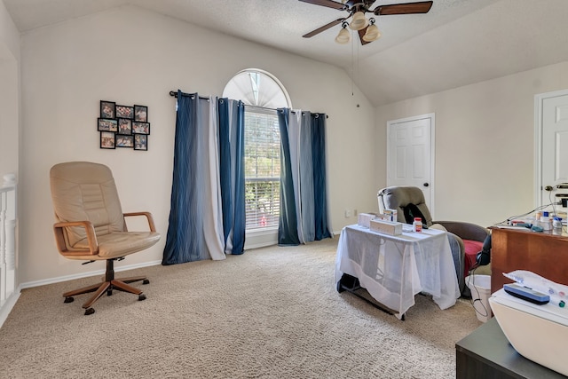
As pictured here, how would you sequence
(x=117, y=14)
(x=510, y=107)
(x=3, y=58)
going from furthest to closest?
(x=510, y=107) → (x=117, y=14) → (x=3, y=58)

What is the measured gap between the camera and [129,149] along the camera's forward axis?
3.02 meters

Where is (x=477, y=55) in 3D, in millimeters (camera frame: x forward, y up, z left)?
(3537, 1735, -2510)

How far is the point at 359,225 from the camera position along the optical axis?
7.99ft

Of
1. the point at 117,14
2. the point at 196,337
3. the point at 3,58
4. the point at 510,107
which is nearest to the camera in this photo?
the point at 196,337

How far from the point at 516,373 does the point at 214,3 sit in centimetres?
357

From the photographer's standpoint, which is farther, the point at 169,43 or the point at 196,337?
the point at 169,43

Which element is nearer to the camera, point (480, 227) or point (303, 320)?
point (303, 320)

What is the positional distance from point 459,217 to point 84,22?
5306mm

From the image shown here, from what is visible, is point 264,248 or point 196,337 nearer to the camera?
point 196,337

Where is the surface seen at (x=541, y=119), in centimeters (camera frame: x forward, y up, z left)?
(334, 86, -316)

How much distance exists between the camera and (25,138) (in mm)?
2535

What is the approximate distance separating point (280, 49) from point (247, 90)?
0.81m

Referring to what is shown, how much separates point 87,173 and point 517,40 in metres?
4.84

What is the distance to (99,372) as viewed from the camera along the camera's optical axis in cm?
145

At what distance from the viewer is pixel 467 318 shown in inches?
78.0

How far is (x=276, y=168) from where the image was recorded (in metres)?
4.17

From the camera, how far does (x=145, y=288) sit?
253cm

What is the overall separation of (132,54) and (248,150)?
5.71 feet

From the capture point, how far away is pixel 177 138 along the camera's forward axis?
3.21 metres

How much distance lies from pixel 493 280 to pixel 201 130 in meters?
3.15

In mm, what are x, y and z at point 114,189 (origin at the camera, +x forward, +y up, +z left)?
(2637, 0, 1640)

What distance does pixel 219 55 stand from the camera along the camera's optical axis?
11.7 feet
